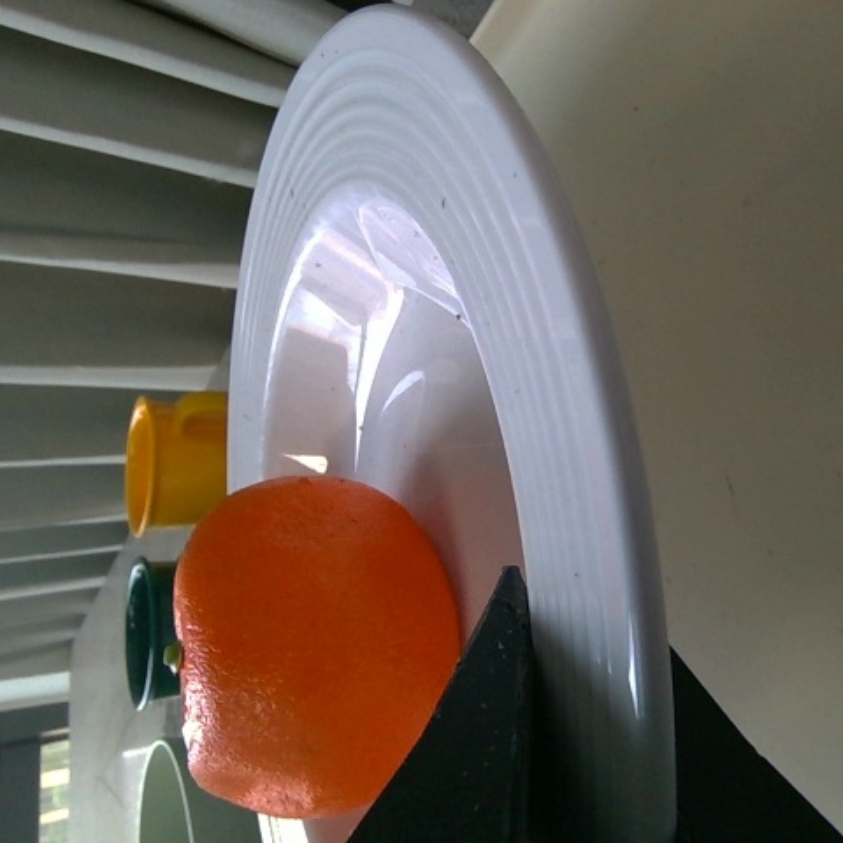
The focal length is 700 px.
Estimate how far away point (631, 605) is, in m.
0.062
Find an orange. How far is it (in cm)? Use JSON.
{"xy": [315, 610], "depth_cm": 13.4}
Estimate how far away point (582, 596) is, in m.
0.069
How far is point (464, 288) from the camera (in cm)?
9.0
